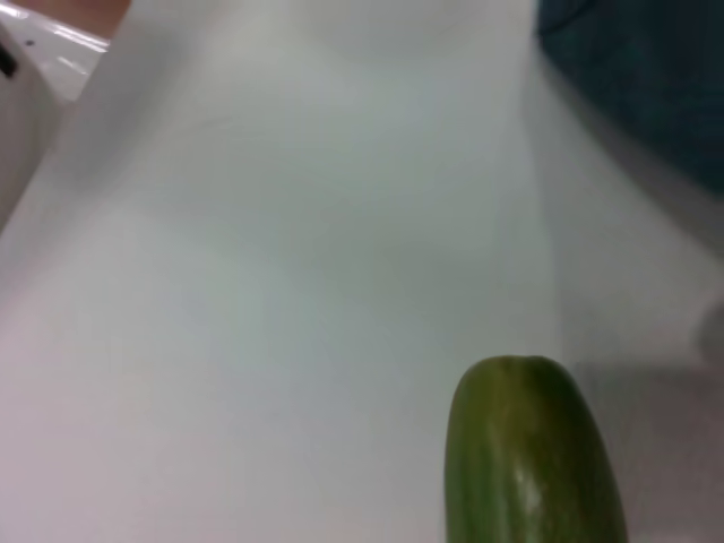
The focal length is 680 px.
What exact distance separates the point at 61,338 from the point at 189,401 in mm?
47

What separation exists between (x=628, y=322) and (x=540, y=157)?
6.7 centimetres

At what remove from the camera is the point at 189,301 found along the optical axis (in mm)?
231

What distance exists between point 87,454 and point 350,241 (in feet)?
0.36

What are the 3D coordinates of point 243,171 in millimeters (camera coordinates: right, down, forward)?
(-45, -37, 244)

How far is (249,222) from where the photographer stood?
24.0 cm

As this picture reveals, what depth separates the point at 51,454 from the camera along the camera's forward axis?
0.22 meters

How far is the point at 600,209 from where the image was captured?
0.25 meters

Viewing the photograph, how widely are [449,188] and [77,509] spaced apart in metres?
0.16

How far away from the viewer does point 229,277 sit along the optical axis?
234 millimetres

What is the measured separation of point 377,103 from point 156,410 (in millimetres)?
132

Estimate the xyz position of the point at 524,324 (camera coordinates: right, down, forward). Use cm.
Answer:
(5.3, 1.7, 23.7)

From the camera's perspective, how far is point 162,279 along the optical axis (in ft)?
0.76

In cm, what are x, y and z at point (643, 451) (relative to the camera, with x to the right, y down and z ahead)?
(9.1, 6.0, 23.1)

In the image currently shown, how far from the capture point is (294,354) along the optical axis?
0.23 meters

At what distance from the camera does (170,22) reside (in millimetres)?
255

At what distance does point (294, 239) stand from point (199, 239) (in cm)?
3.3

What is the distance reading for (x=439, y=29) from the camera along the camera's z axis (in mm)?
262
